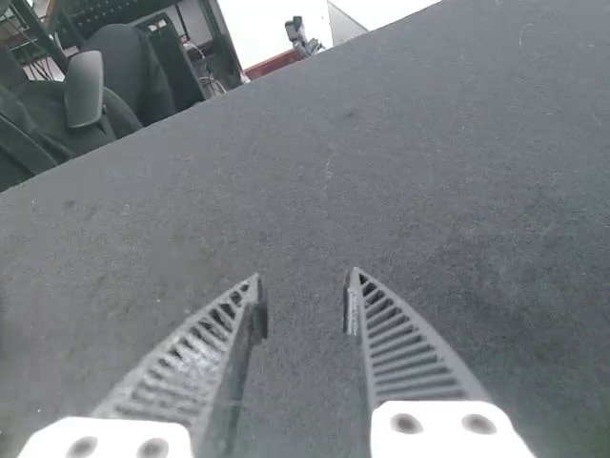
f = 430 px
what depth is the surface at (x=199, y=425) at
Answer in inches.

Estimated at 3.3 in.

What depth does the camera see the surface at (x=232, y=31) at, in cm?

That's 127.9 cm.

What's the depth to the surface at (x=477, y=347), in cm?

Its depth is about 21.0 cm.

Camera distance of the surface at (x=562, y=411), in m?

It's 0.185 m away.

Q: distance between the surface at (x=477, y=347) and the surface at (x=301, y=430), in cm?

I'd say 9.3 cm.

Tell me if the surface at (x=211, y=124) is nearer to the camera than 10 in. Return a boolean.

False

